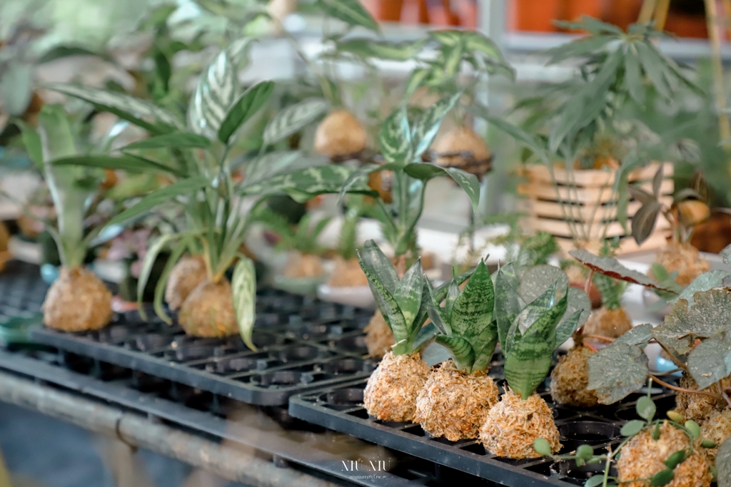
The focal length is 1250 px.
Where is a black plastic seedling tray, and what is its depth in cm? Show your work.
Position in the image: (230, 363)
Edge pixels: (37, 342), (365, 348)
Apparent size = sqrt((365 - 37)^2 + (348 - 342)^2) = 328 px
Actual size ≈ 39.6 cm
Distance = focal length * actual size / apparent size = 1250 * 39.6 / 328 = 150.9 cm
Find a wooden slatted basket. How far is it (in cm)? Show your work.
Position in the image: (589, 204)
Edge pixels: (522, 200), (668, 204)
Apparent size = sqrt((668 - 522)^2 + (204 - 200)^2) = 146 px
Actual size ≈ 21.4 cm
Distance = focal length * actual size / apparent size = 1250 * 21.4 / 146 = 183.2 cm
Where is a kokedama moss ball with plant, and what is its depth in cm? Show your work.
Position in the image: (467, 364)
Edge pixels: (450, 440), (480, 261)
Apparent size = sqrt((480 - 450)^2 + (440 - 261)^2) = 181 px
Actual size ≈ 17.5 cm
Distance = focal length * actual size / apparent size = 1250 * 17.5 / 181 = 120.9 cm
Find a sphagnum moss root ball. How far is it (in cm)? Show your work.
Position in the image: (455, 402)
Edge pixels: (416, 421), (494, 383)
Apparent size = sqrt((494 - 416)^2 + (421 - 383)^2) = 87 px
Actual size ≈ 8.4 cm
Distance = focal length * actual size / apparent size = 1250 * 8.4 / 87 = 120.7 cm
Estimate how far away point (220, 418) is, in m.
1.403
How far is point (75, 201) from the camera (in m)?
1.663
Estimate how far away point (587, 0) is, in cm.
212.5
